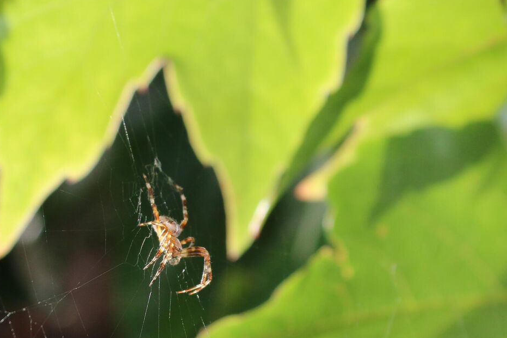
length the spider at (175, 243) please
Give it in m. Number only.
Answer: 0.019
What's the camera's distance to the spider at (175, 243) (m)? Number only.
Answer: 0.147
